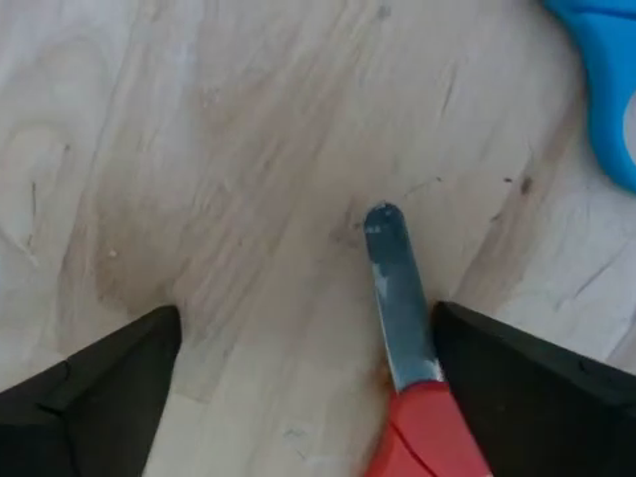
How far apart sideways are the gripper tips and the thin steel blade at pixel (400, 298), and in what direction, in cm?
About 2.1 centimeters right.

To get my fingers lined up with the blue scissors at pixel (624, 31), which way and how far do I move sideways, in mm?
It's 58 millimeters right.

